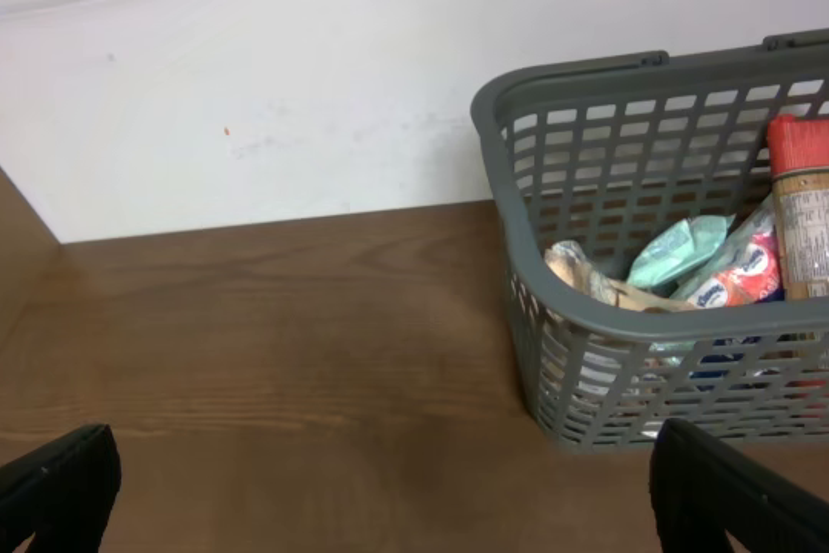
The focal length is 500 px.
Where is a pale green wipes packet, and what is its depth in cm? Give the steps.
Position in the image: (682, 248)
Edge pixels: (667, 230), (693, 270)
Apparent span = √((693 − 667)² + (270 − 230)²) = 48 px
True span ≈ 4.8 cm
Distance = focal length × true span / apparent span = 500 × 4.8 / 48 = 50.0 cm
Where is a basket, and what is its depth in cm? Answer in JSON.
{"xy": [624, 137], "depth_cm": 48.1}
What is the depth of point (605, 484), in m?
0.470
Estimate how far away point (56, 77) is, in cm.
61.8
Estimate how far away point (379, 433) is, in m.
0.535
